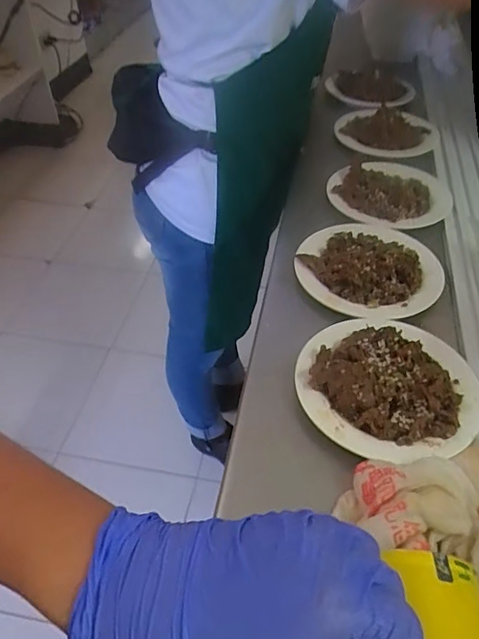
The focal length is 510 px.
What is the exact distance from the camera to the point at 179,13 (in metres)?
0.680

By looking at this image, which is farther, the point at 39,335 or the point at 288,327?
the point at 39,335

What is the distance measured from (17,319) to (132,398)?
0.492m

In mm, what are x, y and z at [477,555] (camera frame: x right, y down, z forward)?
(143, 142, 308)

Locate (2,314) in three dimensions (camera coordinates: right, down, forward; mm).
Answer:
(-831, -18, 1791)

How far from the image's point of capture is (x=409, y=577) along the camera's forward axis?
0.238m

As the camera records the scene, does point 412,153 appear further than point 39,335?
No

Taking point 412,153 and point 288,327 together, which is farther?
point 412,153

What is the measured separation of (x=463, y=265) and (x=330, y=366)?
0.740ft

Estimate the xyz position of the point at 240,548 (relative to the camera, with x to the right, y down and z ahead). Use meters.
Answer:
(0.000, 0.090, 0.201)

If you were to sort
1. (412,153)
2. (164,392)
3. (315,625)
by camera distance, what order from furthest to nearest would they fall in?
(164,392), (412,153), (315,625)

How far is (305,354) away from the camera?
440 mm

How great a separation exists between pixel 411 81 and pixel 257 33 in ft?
1.341

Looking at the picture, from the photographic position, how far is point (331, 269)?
51.7cm

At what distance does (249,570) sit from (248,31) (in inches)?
26.32

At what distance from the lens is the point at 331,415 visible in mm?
400

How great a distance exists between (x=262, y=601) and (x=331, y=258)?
392mm

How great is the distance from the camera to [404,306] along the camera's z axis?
1.628ft

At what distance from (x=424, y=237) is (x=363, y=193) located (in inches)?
3.73

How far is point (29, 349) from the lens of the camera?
1700mm

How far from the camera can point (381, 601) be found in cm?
19.2

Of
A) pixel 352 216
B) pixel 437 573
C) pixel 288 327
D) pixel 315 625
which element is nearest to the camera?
pixel 315 625

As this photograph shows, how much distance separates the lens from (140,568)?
0.654ft
